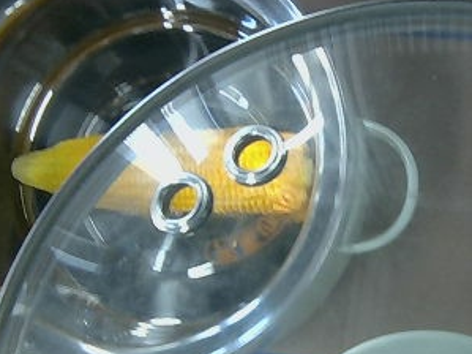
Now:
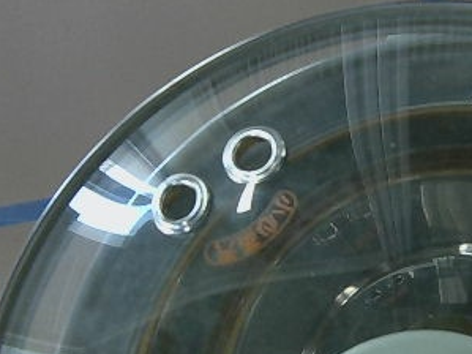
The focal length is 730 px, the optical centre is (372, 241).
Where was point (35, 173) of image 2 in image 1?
out of view
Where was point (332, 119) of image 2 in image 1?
out of view
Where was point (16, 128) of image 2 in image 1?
out of view
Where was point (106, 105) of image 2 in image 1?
out of view
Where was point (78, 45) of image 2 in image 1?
out of view
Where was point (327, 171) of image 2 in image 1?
out of view
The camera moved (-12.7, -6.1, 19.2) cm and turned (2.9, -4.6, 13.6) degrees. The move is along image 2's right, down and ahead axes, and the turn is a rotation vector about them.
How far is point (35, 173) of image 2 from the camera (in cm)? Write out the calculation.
Same point in image 1: out of view, so can't triangulate
Estimated depth ≈ 36.1 cm
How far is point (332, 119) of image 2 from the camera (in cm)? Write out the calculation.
Same point in image 1: out of view, so can't triangulate
Estimated depth ≈ 21.8 cm
